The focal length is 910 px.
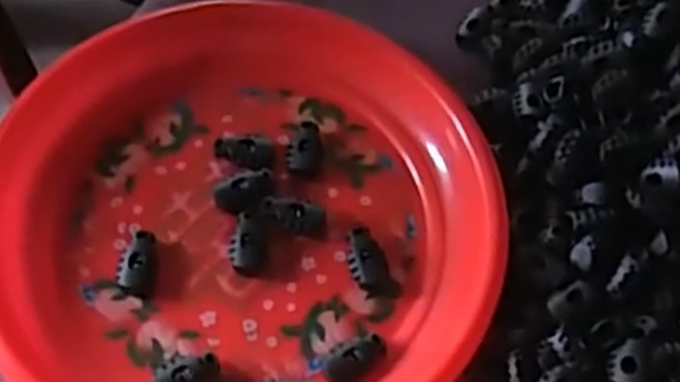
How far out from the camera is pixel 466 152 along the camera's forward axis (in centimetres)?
41.8

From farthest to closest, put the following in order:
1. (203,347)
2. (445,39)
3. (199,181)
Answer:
(445,39), (199,181), (203,347)

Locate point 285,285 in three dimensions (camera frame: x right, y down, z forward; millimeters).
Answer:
(-24, 42, 403)

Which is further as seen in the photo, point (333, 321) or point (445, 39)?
point (445, 39)

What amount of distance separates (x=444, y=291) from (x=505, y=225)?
0.039 m

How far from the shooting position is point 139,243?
402 millimetres

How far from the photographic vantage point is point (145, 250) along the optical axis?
0.401 m

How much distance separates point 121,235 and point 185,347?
0.063 m

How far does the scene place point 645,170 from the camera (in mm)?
416

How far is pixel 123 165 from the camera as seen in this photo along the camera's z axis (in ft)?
1.413

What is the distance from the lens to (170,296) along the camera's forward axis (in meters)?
0.398

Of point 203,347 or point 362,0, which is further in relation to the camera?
point 362,0

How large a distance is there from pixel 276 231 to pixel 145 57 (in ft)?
0.365

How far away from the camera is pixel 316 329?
0.395 metres

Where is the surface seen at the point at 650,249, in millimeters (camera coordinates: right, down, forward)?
(136, 26, 404)

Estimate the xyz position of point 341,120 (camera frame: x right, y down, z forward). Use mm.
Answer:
(1, -35, 450)

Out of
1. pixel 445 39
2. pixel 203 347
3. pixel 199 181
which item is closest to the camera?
pixel 203 347

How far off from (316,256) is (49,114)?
5.58 inches

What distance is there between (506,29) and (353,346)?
0.185 metres

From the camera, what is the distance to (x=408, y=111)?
0.437 metres

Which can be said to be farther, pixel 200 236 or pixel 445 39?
pixel 445 39

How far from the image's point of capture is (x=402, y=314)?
0.400 m

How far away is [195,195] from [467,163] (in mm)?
127
